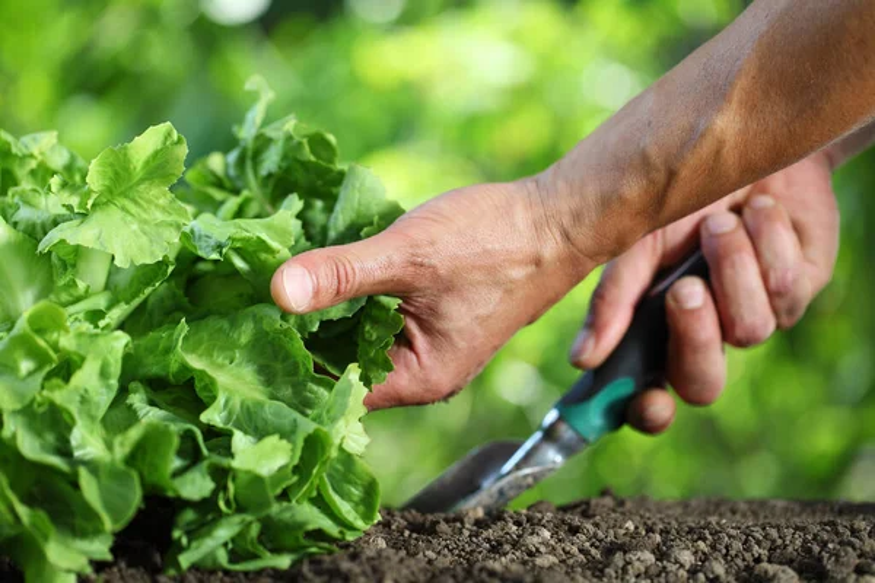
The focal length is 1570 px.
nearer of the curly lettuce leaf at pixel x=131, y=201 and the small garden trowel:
The curly lettuce leaf
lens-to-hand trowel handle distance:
91.9 centimeters
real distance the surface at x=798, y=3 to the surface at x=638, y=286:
26.5 centimeters
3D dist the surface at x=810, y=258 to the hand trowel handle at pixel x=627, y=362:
14.9 centimeters
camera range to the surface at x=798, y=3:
73.4 centimeters
